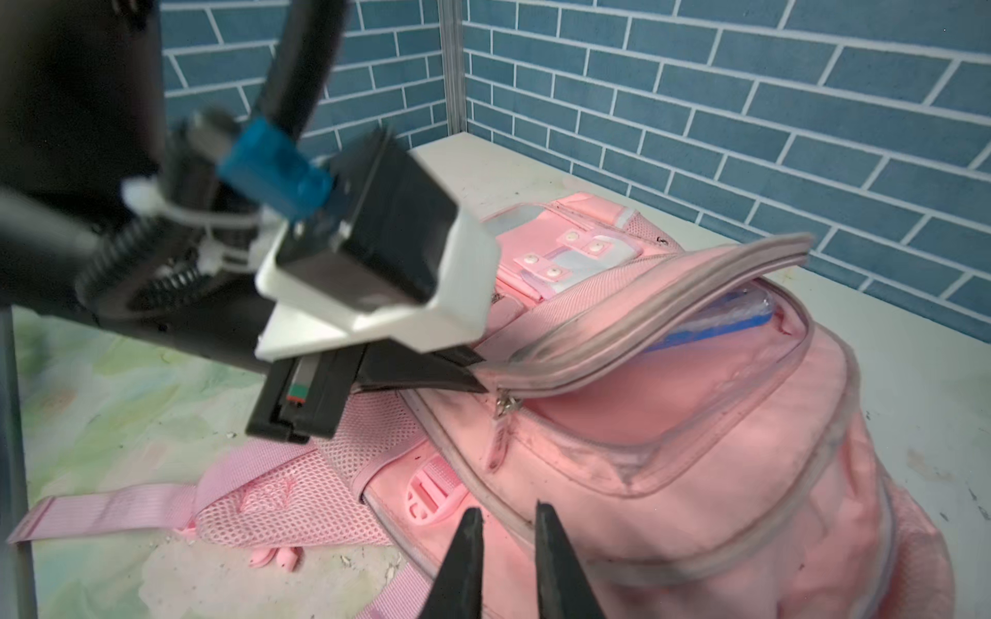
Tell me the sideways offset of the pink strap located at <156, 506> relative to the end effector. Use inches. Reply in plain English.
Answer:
Taken left-right from the claw, the pink strap located at <156, 506> is located 9.6 in left.
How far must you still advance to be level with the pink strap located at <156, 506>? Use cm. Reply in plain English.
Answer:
The along-axis distance from the fingertips to the pink strap located at <156, 506> works out to 10.6 cm.
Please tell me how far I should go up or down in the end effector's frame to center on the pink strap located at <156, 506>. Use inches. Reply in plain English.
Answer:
For the arm to point straight at the pink strap located at <156, 506>, its up/down shift in the gripper's own frame is 5.1 in down.
